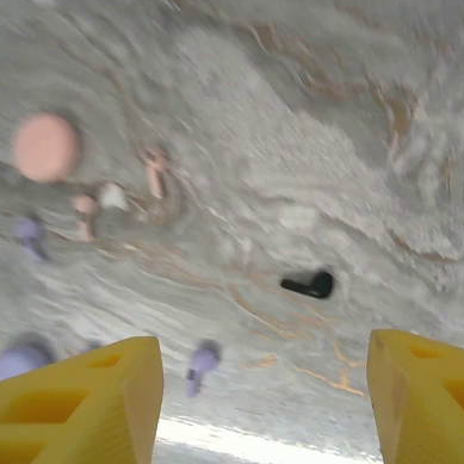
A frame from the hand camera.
**Question:** If the pink disc is pushed straight away from the black earbud at column 309, row 288, which way does the pink disc slide in the image, right or left?
**Answer:** left

**Question:** In Hebrew reading order, which of the pink disc or the black earbud at column 309, row 288 would be read first?
**Answer:** the black earbud

**Question:** If you swept your eyes down from the top edge of the picture, which of the pink disc or the black earbud at column 309, row 288 would you come to first?
**Answer:** the pink disc

